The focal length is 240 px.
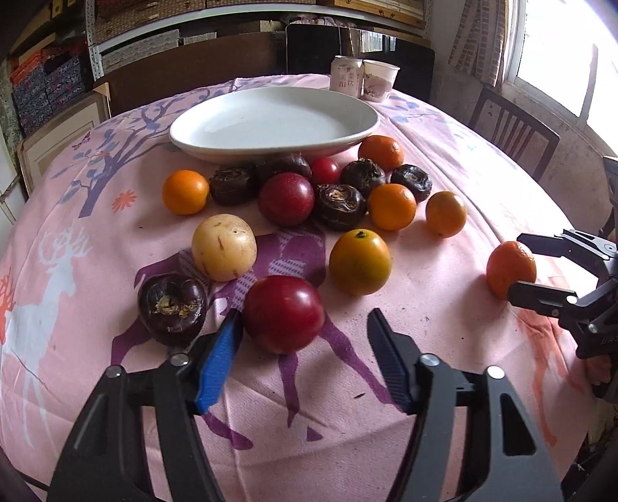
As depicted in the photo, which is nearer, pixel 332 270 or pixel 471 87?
pixel 332 270

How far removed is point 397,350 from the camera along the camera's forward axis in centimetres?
8.1

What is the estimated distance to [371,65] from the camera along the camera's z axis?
345 mm

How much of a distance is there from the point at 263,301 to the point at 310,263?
0.197ft

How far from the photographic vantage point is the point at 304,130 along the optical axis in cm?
27.3

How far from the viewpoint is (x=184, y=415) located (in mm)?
48

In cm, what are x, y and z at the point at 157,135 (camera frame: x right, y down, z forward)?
(-23.0, -17.7, 28.2)

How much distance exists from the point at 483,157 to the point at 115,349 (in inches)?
19.15

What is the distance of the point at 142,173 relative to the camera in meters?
0.218

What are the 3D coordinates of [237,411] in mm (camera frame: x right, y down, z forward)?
(-36, 80, 97)

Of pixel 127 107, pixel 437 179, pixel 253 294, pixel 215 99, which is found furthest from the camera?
pixel 127 107

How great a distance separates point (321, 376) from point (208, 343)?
0.061m

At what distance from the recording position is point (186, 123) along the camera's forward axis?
0.247 meters

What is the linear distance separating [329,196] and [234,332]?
11.3cm

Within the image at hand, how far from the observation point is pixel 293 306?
10.2cm

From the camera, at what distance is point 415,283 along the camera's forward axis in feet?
0.499

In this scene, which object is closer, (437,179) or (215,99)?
(437,179)
